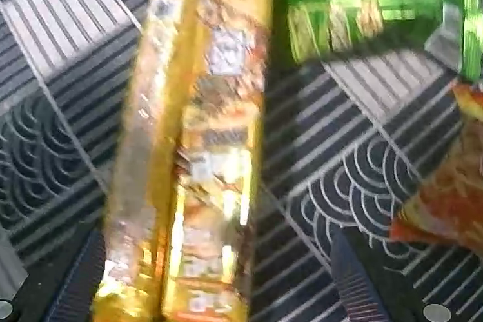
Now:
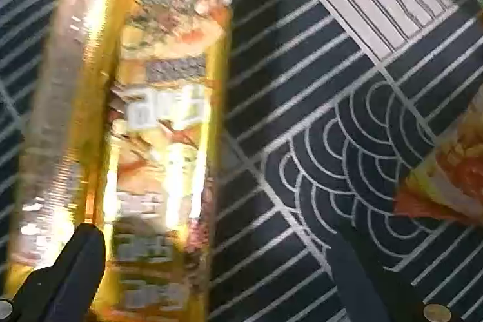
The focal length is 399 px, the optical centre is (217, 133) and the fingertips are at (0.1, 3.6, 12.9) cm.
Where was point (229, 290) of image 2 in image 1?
[266, 299]
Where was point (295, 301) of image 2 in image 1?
[315, 307]
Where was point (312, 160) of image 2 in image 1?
[326, 200]
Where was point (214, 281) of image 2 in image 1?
[255, 292]
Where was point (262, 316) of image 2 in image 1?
[290, 319]
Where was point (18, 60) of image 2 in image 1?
[91, 124]
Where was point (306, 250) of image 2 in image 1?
[322, 268]
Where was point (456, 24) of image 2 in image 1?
[438, 88]
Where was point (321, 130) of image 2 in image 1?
[332, 177]
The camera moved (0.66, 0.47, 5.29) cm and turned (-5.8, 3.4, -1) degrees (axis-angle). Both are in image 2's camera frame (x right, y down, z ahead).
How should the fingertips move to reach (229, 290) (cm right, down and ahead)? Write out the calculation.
Same point in image 1: (266, 299)
Lens distortion: too large to triangulate
Depth ≈ 14.9 cm
Right of the camera ≈ 0.5 cm
Down from the camera ≈ 6.2 cm
Offset = (right, down, depth) - fingertips = (0.5, 6.2, 14.9) - (0.1, 3.6, 12.9) = (0.4, 2.6, 2.0) cm
Is that point where the fingertips would close? no
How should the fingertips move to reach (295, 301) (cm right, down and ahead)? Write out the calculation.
Same point in image 1: (315, 307)
Lens distortion: too large to triangulate
Depth ≈ 14.7 cm
Right of the camera ≈ 3.1 cm
Down from the camera ≈ 6.7 cm
Offset = (right, down, depth) - fingertips = (3.1, 6.7, 14.7) - (0.1, 3.6, 12.9) = (3.0, 3.1, 1.8) cm
Is that point where the fingertips would close? no
